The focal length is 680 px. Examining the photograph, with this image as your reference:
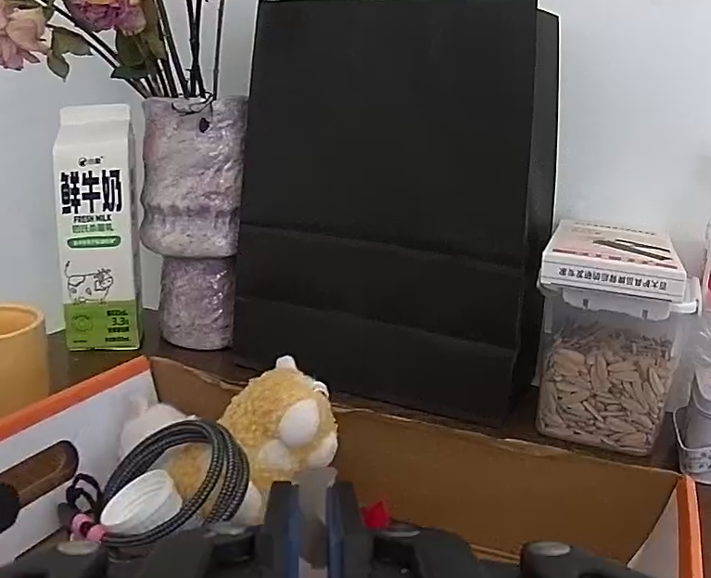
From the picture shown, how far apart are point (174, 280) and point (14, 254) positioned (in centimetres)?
42.6

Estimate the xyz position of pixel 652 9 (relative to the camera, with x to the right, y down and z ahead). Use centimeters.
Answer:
(25.3, -23.9, 51.4)

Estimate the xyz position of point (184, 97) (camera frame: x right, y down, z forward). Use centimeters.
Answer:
(-15.1, -17.4, 59.4)

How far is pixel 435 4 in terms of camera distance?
0.493 m

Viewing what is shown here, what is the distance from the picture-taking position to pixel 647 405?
1.528 ft

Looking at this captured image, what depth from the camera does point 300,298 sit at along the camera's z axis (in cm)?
58.7

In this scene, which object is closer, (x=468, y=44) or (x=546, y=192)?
(x=468, y=44)

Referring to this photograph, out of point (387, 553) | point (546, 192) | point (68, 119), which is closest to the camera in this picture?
point (387, 553)

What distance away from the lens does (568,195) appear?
22.80 inches

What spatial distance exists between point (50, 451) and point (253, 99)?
13.86 inches

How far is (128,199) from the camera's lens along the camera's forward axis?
609 mm

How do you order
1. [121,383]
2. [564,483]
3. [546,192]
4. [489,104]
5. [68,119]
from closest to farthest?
[564,483] < [121,383] < [489,104] < [546,192] < [68,119]

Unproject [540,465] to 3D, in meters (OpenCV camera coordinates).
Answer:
(0.095, 0.088, 0.334)

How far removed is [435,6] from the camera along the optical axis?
1.618 ft

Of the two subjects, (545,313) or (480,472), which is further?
(545,313)

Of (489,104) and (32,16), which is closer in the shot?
(489,104)

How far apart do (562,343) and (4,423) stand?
375mm

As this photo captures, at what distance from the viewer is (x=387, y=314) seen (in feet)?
1.813

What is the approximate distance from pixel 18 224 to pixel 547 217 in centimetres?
73.5

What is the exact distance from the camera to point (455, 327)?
527 mm

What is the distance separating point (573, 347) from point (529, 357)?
57mm

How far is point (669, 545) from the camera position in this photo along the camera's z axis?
27.2cm

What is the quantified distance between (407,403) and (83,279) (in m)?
0.321
